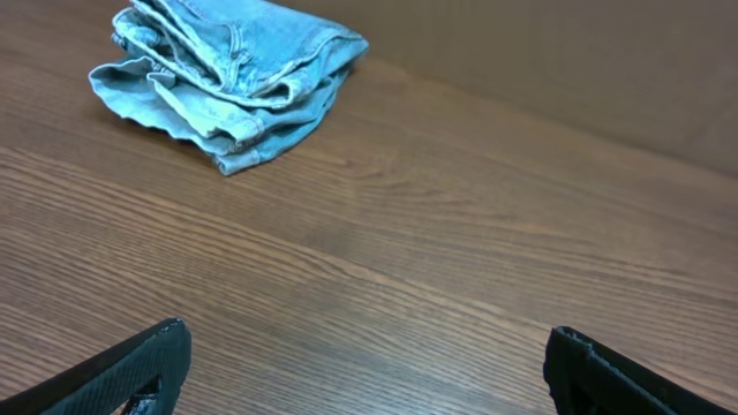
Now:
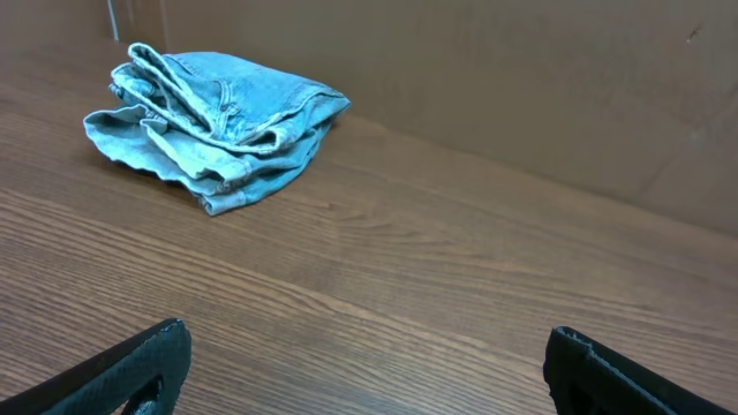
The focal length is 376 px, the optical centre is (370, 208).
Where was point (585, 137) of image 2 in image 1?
[627, 83]
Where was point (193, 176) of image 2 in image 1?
[204, 135]
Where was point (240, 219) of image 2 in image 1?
[254, 179]
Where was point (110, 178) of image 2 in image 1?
[122, 136]
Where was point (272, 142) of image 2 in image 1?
[286, 95]
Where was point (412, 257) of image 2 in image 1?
[431, 218]
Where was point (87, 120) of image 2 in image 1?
[92, 75]
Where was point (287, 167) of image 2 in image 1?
[302, 121]
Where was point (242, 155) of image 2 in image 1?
[255, 109]
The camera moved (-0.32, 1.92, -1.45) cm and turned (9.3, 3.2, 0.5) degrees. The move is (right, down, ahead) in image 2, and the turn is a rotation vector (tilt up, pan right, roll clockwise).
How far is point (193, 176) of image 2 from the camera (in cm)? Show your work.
Same point in image 1: (204, 135)
Lens distortion: small
Corrected for the turn = (204, 135) rotated by (-9.3, -3.2, -0.5) degrees = (181, 197)
Parallax in y = 197 − 176 = 21 px
Pixels from centre = 197 − 208 = -11 px
Depth = (focal length × move down − pixels from centre × move ahead) ÷ parallax = (376 × 1.92 − (-11) × (-1.45)) ÷ 21 = (721.92 − 15.95) ÷ 21 = 705.97 ÷ 21 = 33.6 cm
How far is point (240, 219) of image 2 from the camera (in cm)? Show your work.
Same point in image 1: (254, 179)
Lens distortion: small
Corrected for the turn = (254, 179) rotated by (-9.3, -3.2, -0.5) degrees = (230, 241)
Parallax in y = 241 − 219 = 22 px
Pixels from centre = 241 − 208 = 33 px
Depth = (focal length × move down − pixels from centre × move ahead) ÷ parallax = (376 × 1.92 − 33 × (-1.45)) ÷ 22 = (721.92 − (-47.85)) ÷ 22 = 769.77 ÷ 22 = 35.0 cm
